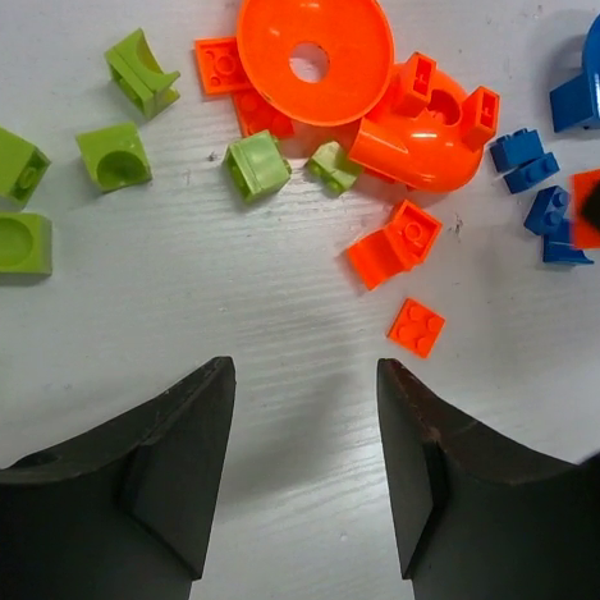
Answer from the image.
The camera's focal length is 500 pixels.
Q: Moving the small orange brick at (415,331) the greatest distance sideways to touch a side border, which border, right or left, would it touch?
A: Left.
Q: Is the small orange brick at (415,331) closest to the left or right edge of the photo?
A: Right.
